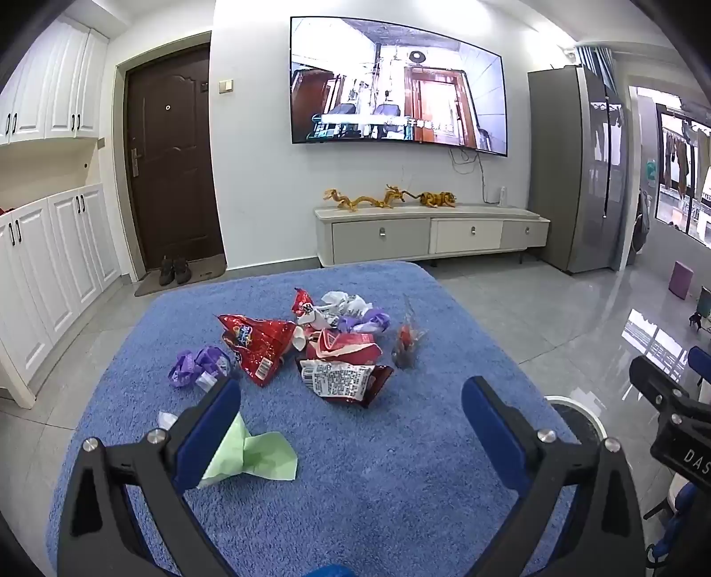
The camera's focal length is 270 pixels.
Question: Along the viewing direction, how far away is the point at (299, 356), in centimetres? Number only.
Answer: 32.3

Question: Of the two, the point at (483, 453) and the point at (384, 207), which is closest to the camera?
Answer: point at (483, 453)

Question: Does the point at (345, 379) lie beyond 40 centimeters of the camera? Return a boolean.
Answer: false

